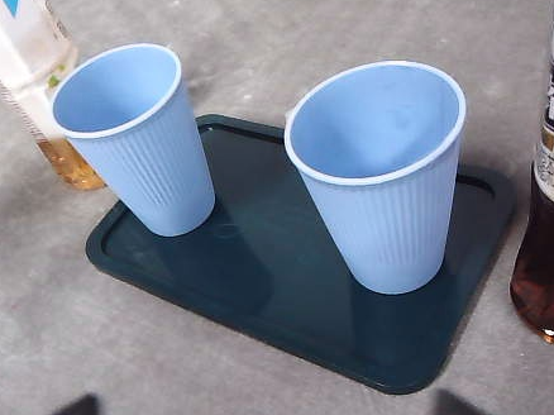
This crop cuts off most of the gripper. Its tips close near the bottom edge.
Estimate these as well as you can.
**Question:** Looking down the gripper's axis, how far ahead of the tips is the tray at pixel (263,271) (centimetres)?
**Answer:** Roughly 23.7 centimetres.

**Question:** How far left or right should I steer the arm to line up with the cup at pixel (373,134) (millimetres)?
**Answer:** 60 millimetres to the right.

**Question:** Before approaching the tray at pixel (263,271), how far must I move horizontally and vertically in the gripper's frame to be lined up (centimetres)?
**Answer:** 0.1 centimetres to the left and 6.0 centimetres down.

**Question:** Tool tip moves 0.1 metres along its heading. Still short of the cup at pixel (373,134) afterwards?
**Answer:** Yes.

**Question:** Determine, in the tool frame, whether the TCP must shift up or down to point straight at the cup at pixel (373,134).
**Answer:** Up.

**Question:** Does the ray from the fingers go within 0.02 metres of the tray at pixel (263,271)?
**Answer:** No.

